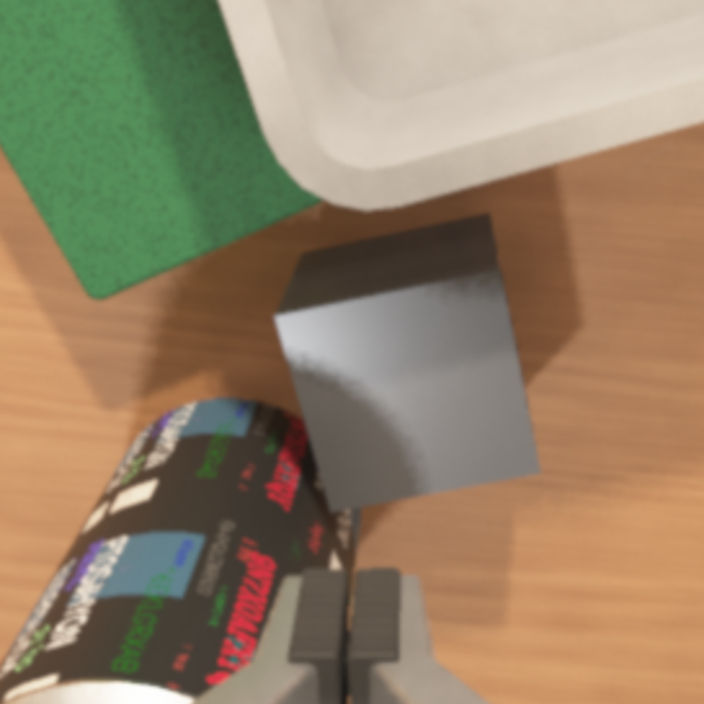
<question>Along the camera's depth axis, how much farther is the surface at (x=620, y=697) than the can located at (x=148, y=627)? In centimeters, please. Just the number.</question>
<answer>12.2</answer>
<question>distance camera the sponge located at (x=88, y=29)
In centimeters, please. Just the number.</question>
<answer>22.6</answer>
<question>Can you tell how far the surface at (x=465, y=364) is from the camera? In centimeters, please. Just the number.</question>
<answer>22.7</answer>
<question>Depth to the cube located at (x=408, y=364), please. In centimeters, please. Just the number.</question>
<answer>22.8</answer>
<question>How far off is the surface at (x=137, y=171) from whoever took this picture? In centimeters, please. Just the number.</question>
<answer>23.5</answer>
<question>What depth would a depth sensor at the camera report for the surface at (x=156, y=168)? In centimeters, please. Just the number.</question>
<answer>23.5</answer>
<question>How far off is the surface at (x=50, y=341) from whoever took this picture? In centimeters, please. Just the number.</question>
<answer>28.4</answer>
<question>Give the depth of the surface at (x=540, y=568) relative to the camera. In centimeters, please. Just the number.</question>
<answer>29.8</answer>
